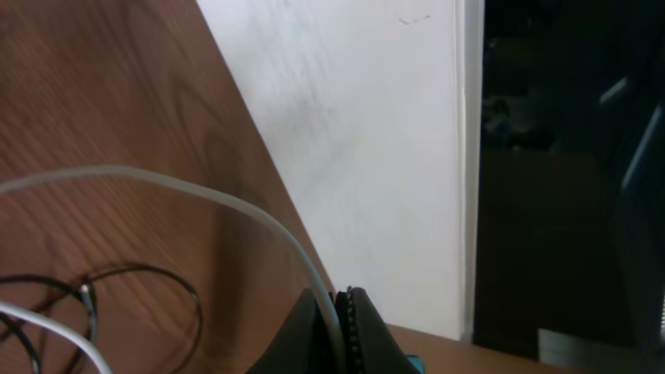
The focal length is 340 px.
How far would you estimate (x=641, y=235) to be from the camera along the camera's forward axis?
0.897m

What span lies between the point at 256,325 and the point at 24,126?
1.666ft

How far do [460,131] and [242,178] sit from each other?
1.220 feet

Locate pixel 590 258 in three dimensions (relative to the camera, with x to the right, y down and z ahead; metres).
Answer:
(0.680, 0.188, 0.887)

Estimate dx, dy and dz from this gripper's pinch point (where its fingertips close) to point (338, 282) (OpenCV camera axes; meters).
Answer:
(0.011, 0.239, 0.880)

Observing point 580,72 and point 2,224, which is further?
point 580,72

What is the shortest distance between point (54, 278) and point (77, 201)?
8.3 cm

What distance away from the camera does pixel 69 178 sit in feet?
1.166

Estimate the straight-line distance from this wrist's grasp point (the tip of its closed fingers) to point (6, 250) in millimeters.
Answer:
378

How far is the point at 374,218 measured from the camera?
70.2cm

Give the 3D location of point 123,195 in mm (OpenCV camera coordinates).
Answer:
(-258, 10, 409)

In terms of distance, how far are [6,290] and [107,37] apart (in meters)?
0.279

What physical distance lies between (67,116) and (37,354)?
24.7 cm

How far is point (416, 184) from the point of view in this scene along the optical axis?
23.30 inches

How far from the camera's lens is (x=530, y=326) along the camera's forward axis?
0.872 metres

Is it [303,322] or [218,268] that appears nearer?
[303,322]

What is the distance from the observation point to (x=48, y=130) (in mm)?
335

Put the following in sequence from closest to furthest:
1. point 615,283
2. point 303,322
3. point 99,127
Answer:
point 303,322, point 99,127, point 615,283

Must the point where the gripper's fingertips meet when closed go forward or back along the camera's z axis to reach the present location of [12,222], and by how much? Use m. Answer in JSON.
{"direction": "forward", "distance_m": 0.221}

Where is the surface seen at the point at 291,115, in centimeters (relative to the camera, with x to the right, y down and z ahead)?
(-7.4, -12.3, 57.8)

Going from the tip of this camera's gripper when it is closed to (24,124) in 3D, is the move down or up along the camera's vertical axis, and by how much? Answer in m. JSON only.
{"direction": "up", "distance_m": 0.094}

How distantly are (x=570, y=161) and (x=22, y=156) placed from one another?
1.382 metres

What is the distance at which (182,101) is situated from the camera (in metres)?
0.475

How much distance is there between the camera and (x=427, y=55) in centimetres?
42.7

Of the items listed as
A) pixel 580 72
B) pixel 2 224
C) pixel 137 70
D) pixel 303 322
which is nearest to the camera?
pixel 303 322

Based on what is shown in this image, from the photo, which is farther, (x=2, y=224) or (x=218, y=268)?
(x=218, y=268)

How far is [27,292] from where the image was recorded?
33.1cm
